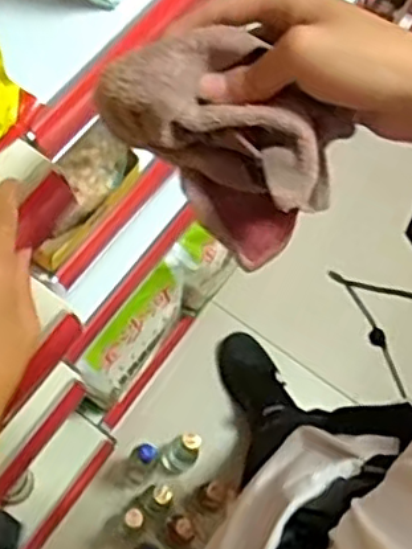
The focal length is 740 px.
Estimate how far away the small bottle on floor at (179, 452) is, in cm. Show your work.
Opposite edges: (159, 470), (201, 438)
Real size: about 10.1 cm
Size in the image = sqrt((201 - 159)^2 + (470 - 438)^2) = 53 px
Depth = focal length * real size / size in the image = 740 * 10.1 / 53 = 141.0 cm
